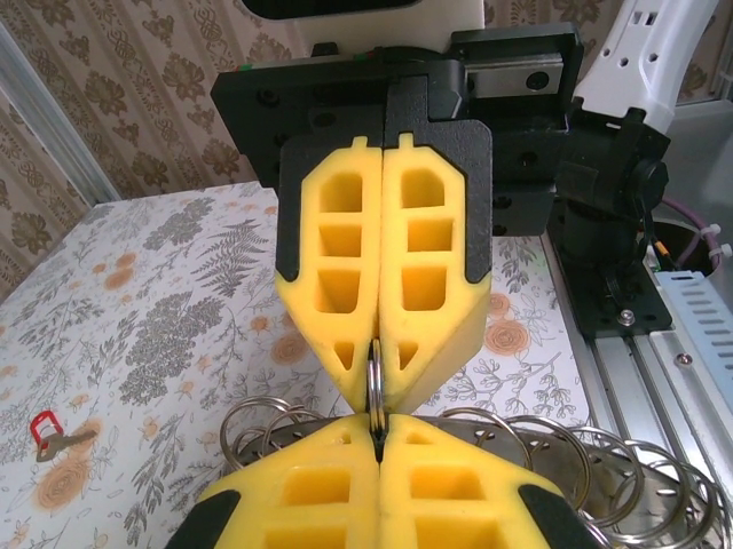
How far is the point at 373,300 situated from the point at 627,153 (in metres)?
0.301

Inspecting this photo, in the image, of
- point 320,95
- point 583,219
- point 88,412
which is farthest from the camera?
point 88,412

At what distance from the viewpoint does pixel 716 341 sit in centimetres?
34.9

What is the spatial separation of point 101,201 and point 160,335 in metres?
0.471

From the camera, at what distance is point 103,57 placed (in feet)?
2.175

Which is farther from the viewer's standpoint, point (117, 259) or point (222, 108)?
point (117, 259)

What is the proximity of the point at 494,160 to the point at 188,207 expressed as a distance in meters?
0.648

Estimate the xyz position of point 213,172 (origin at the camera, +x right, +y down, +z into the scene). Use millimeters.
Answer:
(-276, -182, 784)

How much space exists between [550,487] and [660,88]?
1.153ft

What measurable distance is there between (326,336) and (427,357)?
2.3cm

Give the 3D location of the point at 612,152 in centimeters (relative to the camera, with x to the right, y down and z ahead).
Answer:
(17.8, -9.0, 32.6)

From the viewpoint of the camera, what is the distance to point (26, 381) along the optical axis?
479mm

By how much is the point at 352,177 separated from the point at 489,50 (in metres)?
0.054

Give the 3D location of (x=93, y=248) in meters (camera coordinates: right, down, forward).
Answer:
(-0.418, -0.040, 0.667)

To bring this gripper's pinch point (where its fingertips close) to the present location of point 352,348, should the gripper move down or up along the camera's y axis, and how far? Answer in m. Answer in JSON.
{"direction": "up", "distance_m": 0.018}

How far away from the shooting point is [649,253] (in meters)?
0.435

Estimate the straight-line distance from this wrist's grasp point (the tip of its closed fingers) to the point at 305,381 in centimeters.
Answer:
32.2

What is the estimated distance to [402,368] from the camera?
0.100m

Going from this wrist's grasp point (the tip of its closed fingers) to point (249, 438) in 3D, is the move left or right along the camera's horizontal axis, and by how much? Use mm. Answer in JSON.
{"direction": "left", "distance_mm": 103}

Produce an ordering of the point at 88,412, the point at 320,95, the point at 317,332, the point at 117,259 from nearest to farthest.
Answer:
the point at 317,332 → the point at 320,95 → the point at 88,412 → the point at 117,259

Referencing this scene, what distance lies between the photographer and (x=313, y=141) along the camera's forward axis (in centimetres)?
11.7

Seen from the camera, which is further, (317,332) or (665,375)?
(665,375)

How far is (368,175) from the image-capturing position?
0.110 metres

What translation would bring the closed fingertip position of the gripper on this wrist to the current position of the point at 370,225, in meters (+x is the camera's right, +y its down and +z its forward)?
(-0.002, -0.046, 0.013)

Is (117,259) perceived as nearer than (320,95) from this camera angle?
No

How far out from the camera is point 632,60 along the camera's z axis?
0.317 meters

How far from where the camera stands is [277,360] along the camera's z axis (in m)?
0.428
